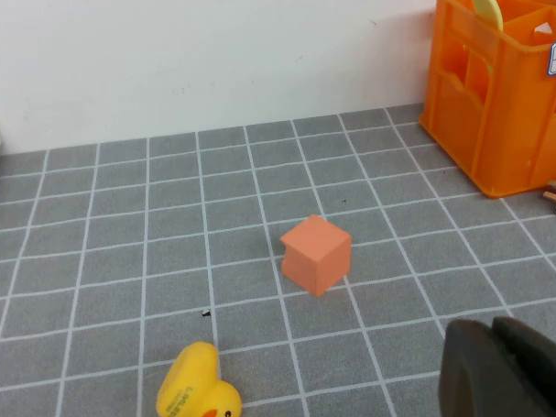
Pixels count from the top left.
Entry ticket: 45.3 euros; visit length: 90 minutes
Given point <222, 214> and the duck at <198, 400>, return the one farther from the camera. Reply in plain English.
The farther one is point <222, 214>.

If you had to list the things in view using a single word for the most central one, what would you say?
Cube

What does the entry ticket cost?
45.3 euros

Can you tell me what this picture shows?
An orange cube and a yellow toy-like object sit on a grey surface with a grid of pale lines, with an orange container in the corner and part of a dark gripper at the edge.

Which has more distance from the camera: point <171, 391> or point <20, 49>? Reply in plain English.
Point <20, 49> lies farther out.

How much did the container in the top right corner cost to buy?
I can't tell its price from the photo.

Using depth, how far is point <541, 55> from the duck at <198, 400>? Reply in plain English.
It's about 316 mm.

